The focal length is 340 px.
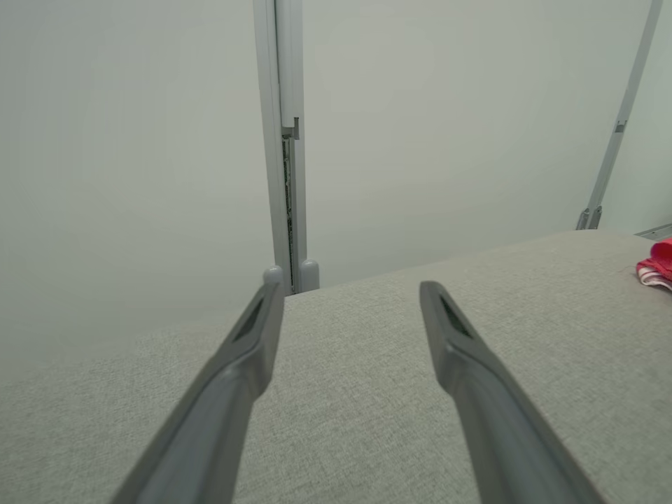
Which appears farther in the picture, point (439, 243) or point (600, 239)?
point (439, 243)

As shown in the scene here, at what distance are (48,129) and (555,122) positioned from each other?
1002mm

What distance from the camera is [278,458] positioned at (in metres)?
0.17

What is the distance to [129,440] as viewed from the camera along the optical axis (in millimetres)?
191

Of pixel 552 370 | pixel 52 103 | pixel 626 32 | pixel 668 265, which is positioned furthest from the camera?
pixel 626 32

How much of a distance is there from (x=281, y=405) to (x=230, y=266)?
0.45m

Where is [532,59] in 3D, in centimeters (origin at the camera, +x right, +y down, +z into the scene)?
(42.6, -41.9, 72.1)

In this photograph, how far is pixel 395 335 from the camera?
0.27 metres

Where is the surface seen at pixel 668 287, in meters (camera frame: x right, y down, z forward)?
(0.341, 0.036, 0.317)

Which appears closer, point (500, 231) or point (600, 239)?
point (600, 239)

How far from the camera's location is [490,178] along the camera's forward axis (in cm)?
80.5

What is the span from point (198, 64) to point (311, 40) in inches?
6.74

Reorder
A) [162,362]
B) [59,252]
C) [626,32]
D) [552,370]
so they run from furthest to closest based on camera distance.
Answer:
[626,32]
[59,252]
[162,362]
[552,370]

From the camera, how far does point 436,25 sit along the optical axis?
60.7cm

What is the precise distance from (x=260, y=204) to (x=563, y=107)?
2.549 ft

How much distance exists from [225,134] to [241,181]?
0.07m

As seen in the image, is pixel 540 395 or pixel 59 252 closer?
pixel 540 395

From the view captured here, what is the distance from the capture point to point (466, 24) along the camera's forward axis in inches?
24.77

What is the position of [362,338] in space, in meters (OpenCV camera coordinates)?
(0.021, 0.068, 0.265)

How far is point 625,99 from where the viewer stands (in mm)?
906

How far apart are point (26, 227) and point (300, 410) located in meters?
0.50

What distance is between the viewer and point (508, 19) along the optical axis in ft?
2.17

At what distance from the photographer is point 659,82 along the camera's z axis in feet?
3.07
